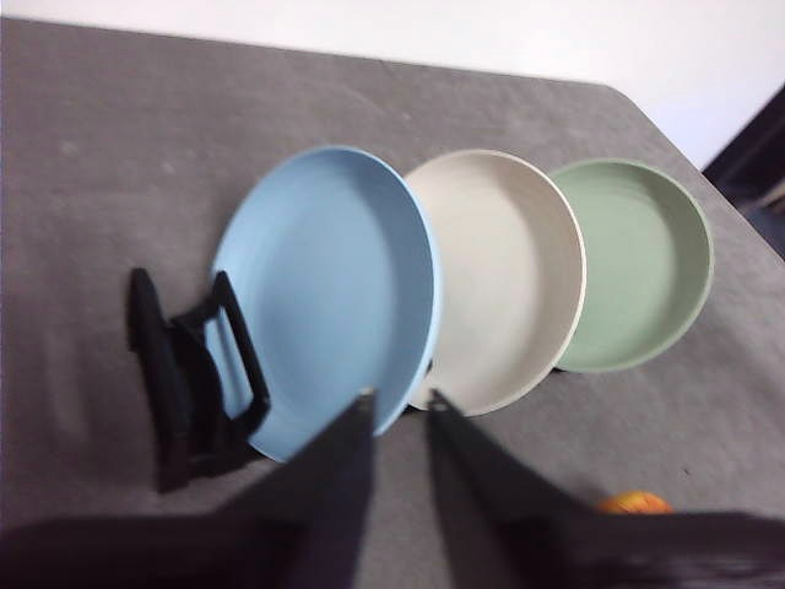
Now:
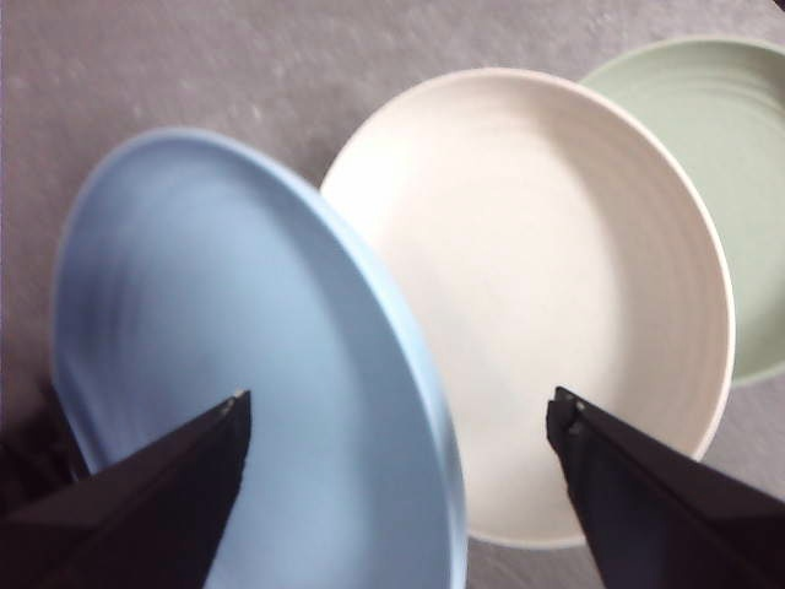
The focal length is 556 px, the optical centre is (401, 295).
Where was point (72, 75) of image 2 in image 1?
[220, 152]
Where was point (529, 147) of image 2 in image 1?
[494, 191]
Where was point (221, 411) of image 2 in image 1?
on the gripper
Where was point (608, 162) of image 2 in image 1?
[533, 195]
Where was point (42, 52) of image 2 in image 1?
[203, 137]
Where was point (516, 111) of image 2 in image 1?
[488, 172]
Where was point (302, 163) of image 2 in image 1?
hidden
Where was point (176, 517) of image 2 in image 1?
on the gripper
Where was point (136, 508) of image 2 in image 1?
on the gripper
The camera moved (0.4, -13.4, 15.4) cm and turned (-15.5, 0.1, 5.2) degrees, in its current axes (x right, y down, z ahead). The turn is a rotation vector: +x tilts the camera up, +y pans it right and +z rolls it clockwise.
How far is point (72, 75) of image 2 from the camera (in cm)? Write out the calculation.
Same point in image 1: (220, 152)
Lens distortion: small
With the camera's turn undone = (220, 152) rotated by (15.5, -0.1, -5.2) degrees = (178, -5)
Disparity in x = 178 - 72 = 106 px
Pixels from centre = 178 - 401 = -223 px
Depth = (focal length * move right - pixels from centre * move ahead) / disparity = (556 * 0.4 - (-223) * 15.4) / 106 = (222.4 - (-3434.2)) / 106 = 3656.6 / 106 = 34.5 cm
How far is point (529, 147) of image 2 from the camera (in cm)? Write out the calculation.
Same point in image 1: (494, 191)
Lens distortion: small
With the camera's turn undone = (494, 191) rotated by (15.5, -0.1, -5.2) degrees = (484, 14)
Disparity in y = 14 - 147 = -133 px
Pixels from centre = 14 - 295 = -281 px
Depth = (focal length * move down - pixels from centre * move ahead) / disparity = (556 * (-13.4) - (-281) * 15.4) / (-133) = (-7450.4 - (-4327.4)) / (-133) = -3123 / (-133) = 23.5 cm
